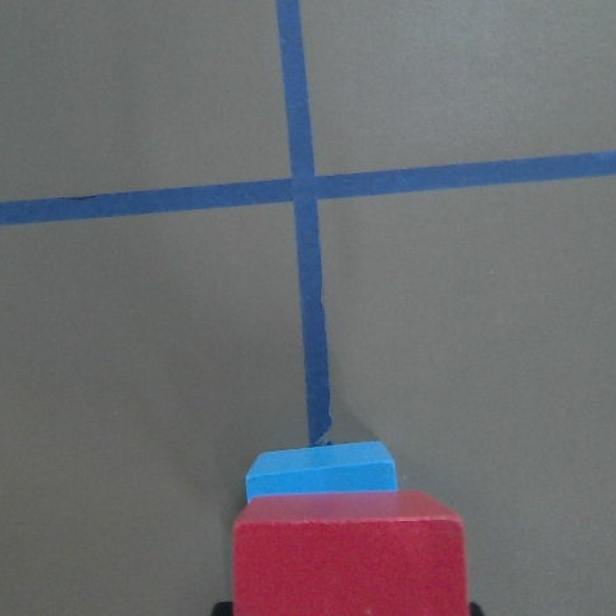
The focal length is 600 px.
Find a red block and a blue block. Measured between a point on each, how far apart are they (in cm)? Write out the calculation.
Red block: at (347, 555), depth ≈ 14.5 cm
Blue block: at (320, 471), depth ≈ 19.7 cm
Gap across the image ≈ 0.8 cm
Depth gap = 19.7 - 14.5 = 5.2 cm
Total distance = sqrt(gap across the image^2 + depth gap^2) = sqrt(0.8^2 + 5.2^2) = 5.3 cm
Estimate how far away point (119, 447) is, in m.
0.25
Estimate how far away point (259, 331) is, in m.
0.25
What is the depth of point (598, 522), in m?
0.24
